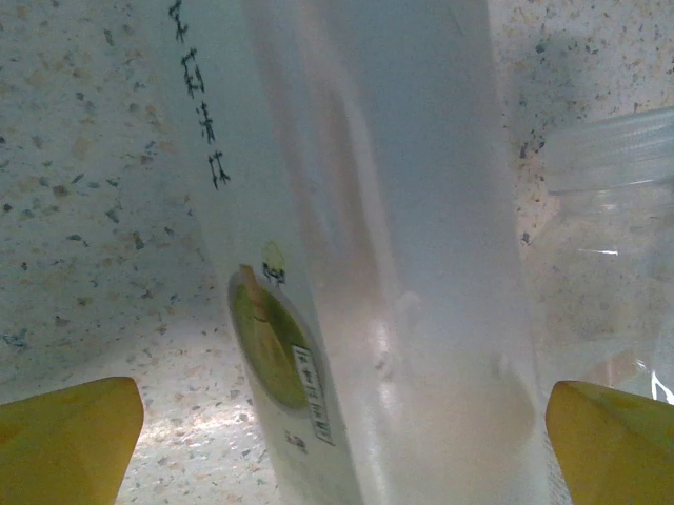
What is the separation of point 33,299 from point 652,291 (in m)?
0.234

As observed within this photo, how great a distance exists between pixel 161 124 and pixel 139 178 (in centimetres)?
1.5

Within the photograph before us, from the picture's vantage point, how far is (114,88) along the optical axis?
0.100 m

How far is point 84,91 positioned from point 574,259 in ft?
0.574

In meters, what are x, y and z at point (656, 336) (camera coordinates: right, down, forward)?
(0.149, 0.039, 0.190)

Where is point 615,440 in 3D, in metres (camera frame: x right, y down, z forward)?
(0.049, 0.033, 0.071)

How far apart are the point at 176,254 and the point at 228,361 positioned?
0.113 ft

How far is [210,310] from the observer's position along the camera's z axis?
115 mm

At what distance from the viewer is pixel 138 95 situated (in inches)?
4.02

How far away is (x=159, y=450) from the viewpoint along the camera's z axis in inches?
4.54

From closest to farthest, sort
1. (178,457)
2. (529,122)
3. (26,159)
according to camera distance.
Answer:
(26,159), (178,457), (529,122)

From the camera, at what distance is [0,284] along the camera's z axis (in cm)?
9.7

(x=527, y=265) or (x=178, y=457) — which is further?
(x=527, y=265)

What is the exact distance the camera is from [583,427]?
8.0 centimetres

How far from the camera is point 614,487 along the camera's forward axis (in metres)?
0.072

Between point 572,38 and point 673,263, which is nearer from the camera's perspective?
point 572,38

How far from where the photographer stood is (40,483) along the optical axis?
65mm
